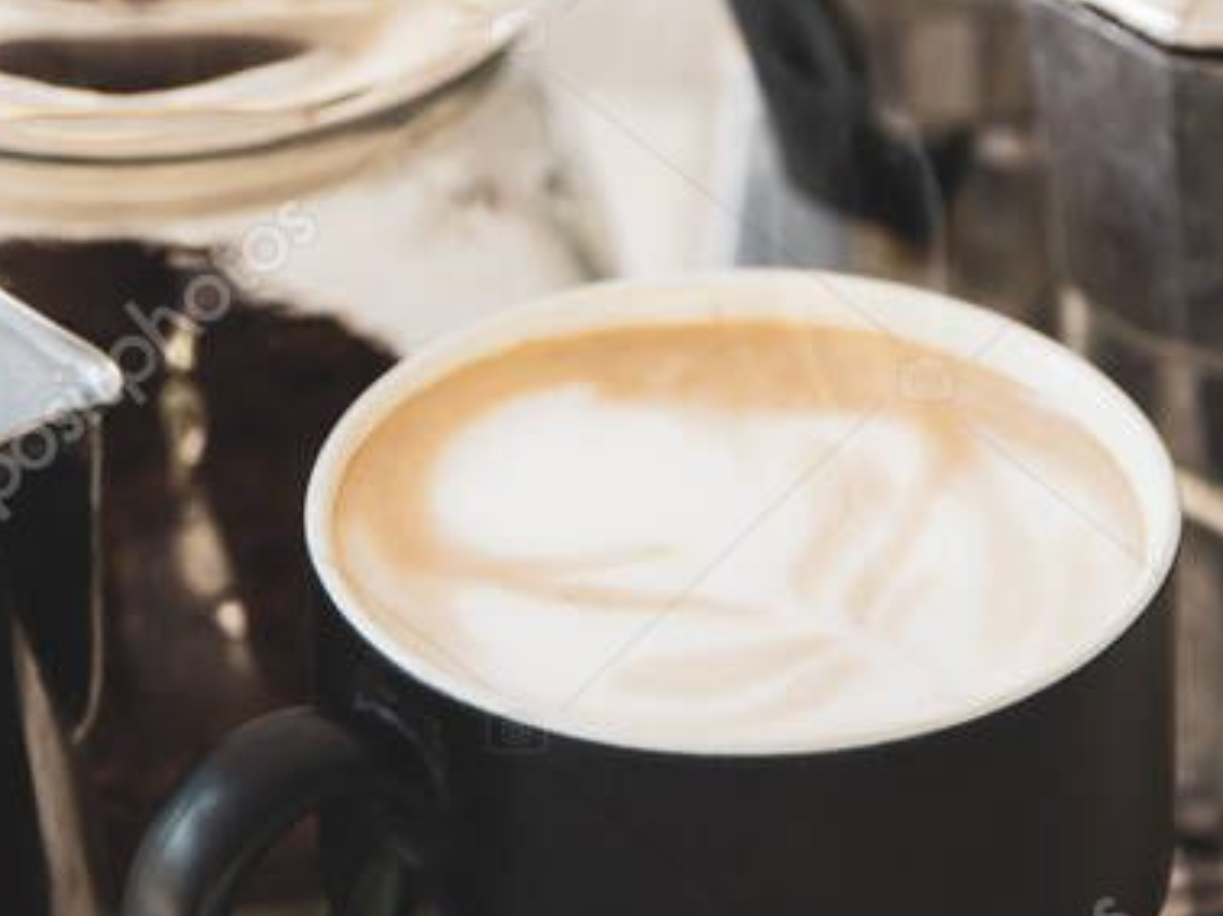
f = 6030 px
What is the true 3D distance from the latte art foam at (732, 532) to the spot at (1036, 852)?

About 56mm

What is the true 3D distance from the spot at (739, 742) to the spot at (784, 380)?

About 76mm

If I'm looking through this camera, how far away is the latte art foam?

About 676mm

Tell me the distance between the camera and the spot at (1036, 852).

About 641mm

